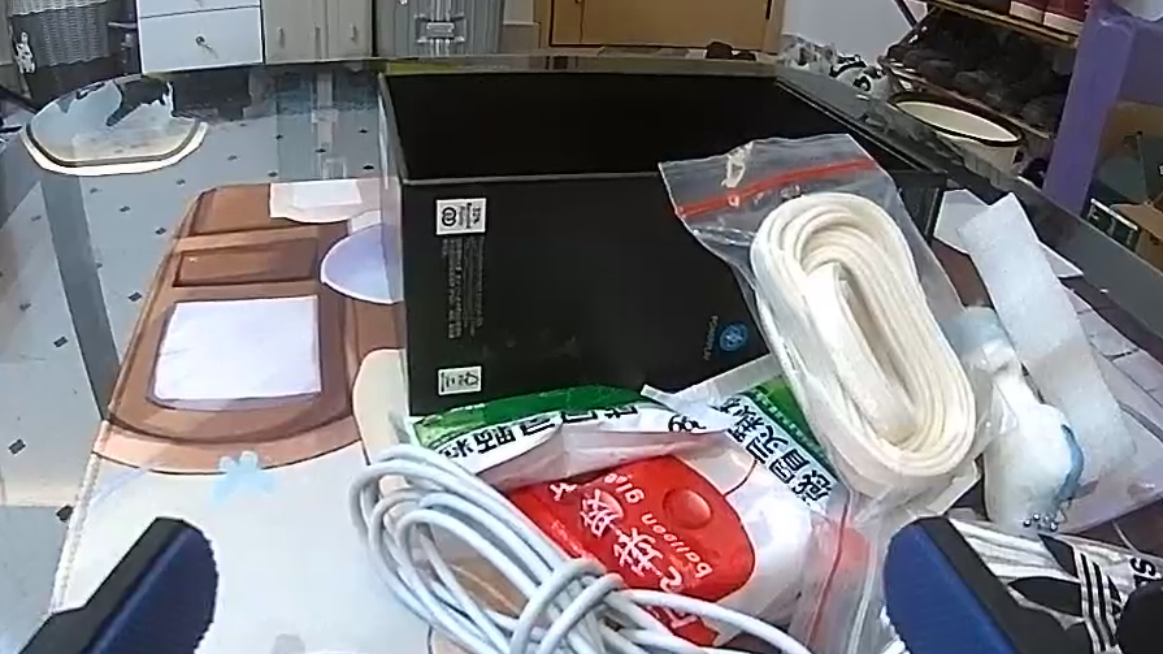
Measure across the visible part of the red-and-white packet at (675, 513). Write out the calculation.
Physical size ~ 6.4 cm
Edges: (541, 483), (812, 545)
Size in the image = sqrt((812 - 541)**2 + (545 - 483)**2) = 278 px
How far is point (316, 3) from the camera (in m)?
1.918
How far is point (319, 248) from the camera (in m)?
0.325
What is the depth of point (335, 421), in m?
0.228
